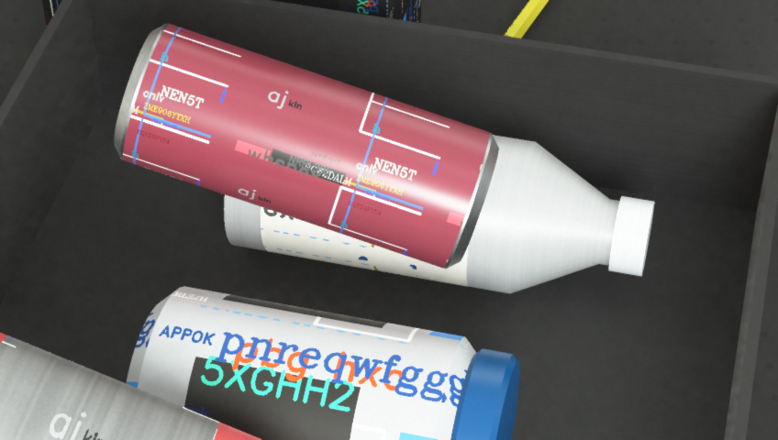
- Need the closer of the surface at (x=54, y=27) and the can at (x=305, y=146) to the camera.
= can at (x=305, y=146)
- So how far is the surface at (x=82, y=331) from the surface at (x=716, y=261), in cm? Digits only.
= 26.0
- Judging from the image, how far is the can at (x=305, y=146) from the surface at (x=511, y=348), in cm? Digits only.
= 13.2
- 33 cm — is the surface at (x=296, y=144) closer than that to the camera? Yes or no?
= no
- how far the surface at (x=54, y=27) from the surface at (x=692, y=349)
Answer in cm. Digits only.
= 28.9
- Say which is more distant from the camera: the surface at (x=716, y=261) or the surface at (x=316, y=312).
= surface at (x=716, y=261)
- Is distance camera to the surface at (x=82, y=331) smaller than 100 cm? Yes or no?
= yes
